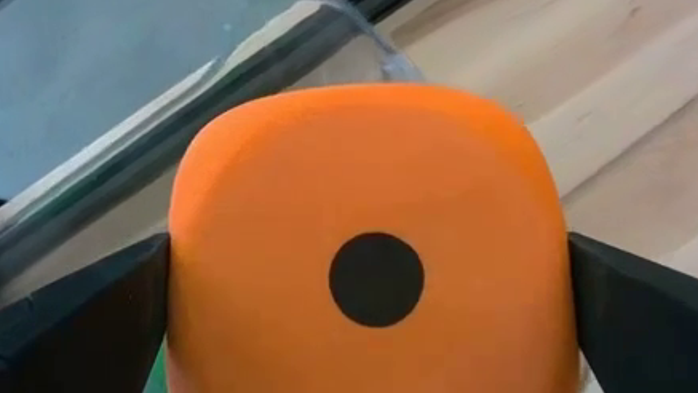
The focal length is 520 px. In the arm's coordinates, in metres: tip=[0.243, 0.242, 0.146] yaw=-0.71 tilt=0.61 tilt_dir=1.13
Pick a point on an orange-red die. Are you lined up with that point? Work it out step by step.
Orange-red die: pixel (364, 190)
Spot straight below the gripper: (368, 250)
Error right in the picture: about 0.001 m
Error up in the picture: about 0.010 m
Picture right, in the arm's axes = (cos(yaw), sin(yaw)) = (cos(-0.71), sin(-0.71)) = (0.758, -0.652)
Picture up, in the arm's axes = (-sin(yaw), cos(yaw)) = (0.652, 0.758)
Move = error right * picture right + error up * picture up = 0.001 * (0.758, -0.652) + 0.010 * (0.652, 0.758) = (0.007, 0.007) m
New position = tip + move = (0.243, 0.242) + (0.007, 0.007) = (0.250, 0.249) m
Length of the move = sqrt(0.007^2 + 0.007^2) = 0.010 m
Lined up (within 0.02 m)? 0.010 < 0.02, so yes
